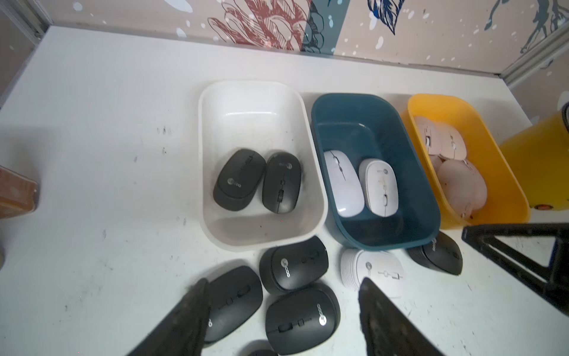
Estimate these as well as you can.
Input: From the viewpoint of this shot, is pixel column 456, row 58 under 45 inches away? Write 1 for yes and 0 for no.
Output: 1
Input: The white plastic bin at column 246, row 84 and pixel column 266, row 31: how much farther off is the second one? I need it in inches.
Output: 5.5
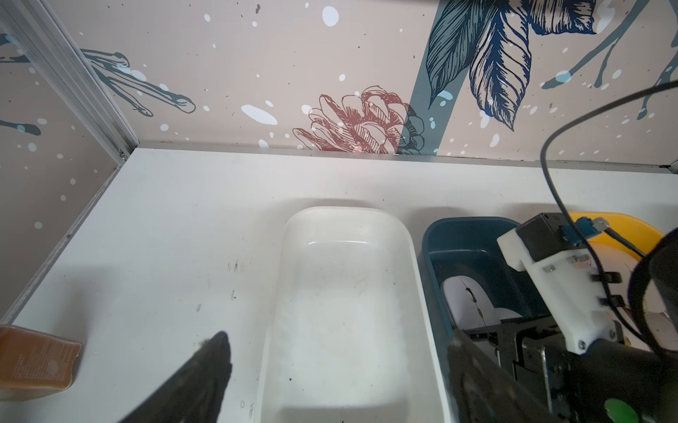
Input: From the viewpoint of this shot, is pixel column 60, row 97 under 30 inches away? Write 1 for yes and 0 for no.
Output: 1
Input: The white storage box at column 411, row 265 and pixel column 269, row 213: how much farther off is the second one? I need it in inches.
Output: 4.1
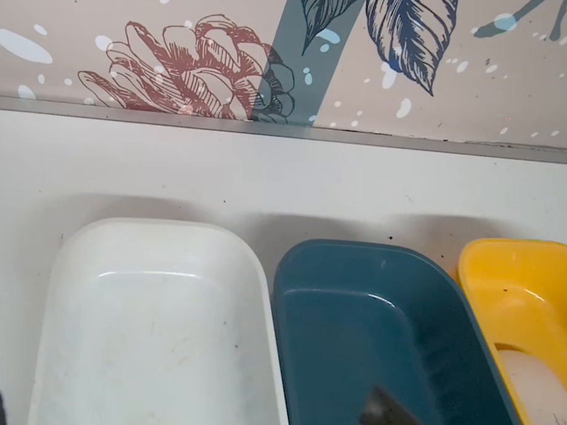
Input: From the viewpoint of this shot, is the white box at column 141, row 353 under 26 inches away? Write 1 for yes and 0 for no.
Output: 1
